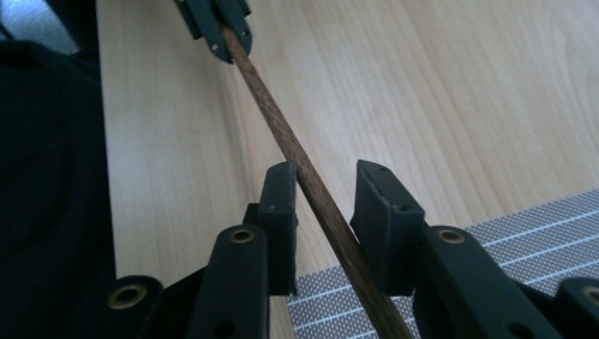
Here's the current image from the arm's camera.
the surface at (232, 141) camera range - 7.9 inches
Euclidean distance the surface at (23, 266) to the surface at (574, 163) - 13.7 inches
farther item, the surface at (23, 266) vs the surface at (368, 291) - the surface at (23, 266)
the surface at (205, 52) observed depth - 8.7 inches
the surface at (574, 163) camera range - 7.7 inches
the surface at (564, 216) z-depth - 7.2 inches
